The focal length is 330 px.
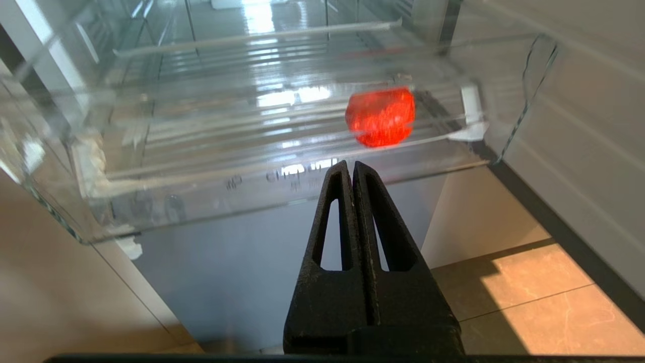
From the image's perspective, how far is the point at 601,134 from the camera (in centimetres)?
27.1

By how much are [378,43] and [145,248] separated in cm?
53.2

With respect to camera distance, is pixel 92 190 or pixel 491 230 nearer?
pixel 92 190

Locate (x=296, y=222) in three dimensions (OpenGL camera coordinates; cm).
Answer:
(-5.0, -8.3, -62.7)

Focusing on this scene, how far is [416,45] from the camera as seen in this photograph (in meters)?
0.508

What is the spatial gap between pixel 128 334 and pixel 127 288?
10.51 inches

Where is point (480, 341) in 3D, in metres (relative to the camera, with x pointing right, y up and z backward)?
(0.504, -0.514, -1.028)

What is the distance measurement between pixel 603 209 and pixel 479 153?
0.131 m

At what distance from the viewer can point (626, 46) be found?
243mm

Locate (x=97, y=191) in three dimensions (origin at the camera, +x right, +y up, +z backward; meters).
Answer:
(-0.219, -0.013, -0.320)

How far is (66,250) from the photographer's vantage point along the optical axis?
2.176 feet

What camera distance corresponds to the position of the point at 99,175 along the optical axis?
1.050 feet

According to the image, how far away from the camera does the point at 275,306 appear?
0.853 m

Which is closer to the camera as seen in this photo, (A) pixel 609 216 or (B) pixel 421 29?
(A) pixel 609 216

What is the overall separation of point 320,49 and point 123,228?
14.95 inches

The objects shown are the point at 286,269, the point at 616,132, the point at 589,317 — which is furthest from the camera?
the point at 589,317

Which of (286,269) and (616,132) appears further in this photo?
(286,269)

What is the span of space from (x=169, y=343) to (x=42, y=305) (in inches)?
15.42

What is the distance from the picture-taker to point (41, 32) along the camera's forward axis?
382 millimetres

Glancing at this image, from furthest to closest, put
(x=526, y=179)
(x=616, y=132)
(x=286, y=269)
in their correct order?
(x=286, y=269) → (x=526, y=179) → (x=616, y=132)

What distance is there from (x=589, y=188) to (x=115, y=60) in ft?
1.899

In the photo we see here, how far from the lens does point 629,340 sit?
101.9 centimetres

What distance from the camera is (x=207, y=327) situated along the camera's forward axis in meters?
0.850
